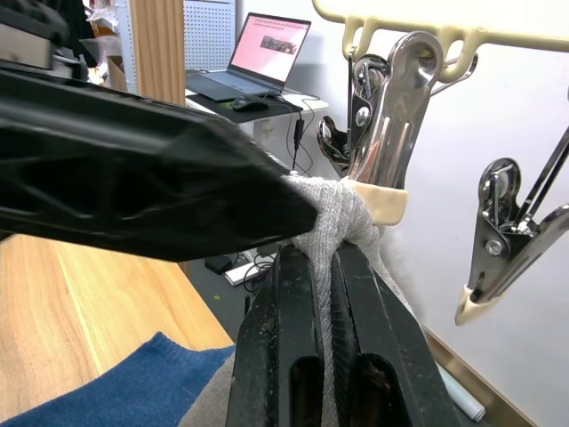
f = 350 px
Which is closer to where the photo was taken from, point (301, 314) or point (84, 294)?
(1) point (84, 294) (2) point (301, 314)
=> (2)
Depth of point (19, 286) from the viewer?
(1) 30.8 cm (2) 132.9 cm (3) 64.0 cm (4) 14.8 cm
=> (1)
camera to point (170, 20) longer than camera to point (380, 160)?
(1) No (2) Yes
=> (2)
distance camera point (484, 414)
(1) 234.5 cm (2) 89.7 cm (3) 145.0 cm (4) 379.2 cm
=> (2)
